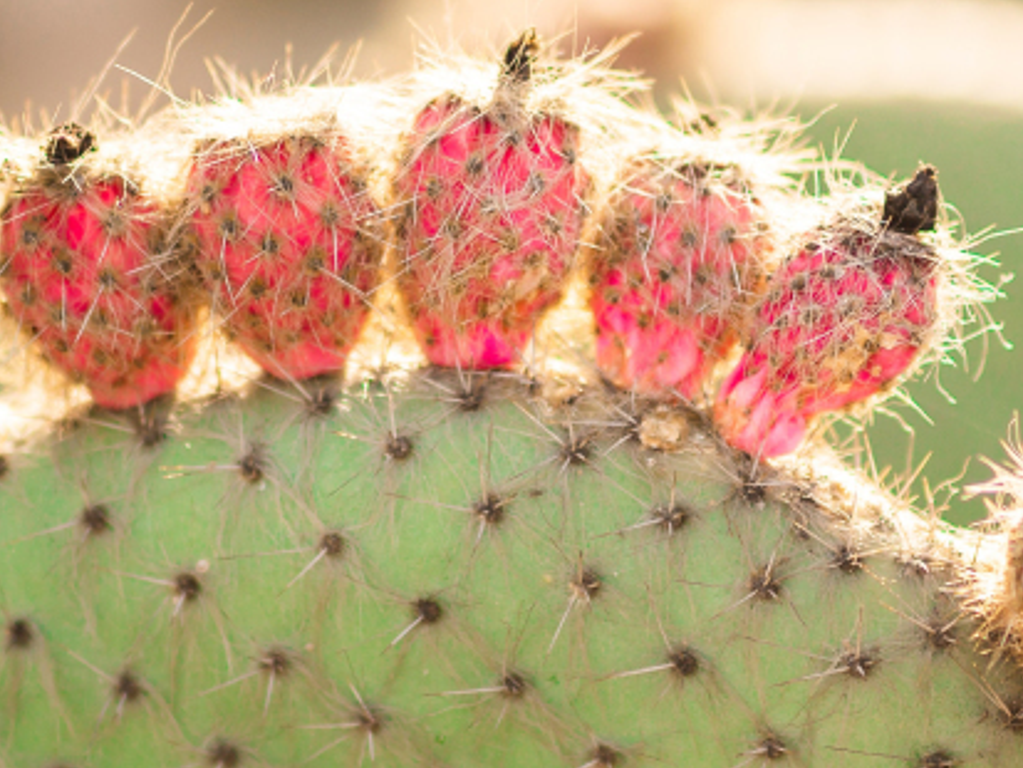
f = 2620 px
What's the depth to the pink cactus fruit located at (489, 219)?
293 millimetres
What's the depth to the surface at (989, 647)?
296 millimetres
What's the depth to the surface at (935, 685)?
294 millimetres
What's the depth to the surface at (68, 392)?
318 millimetres
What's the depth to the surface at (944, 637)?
295 millimetres
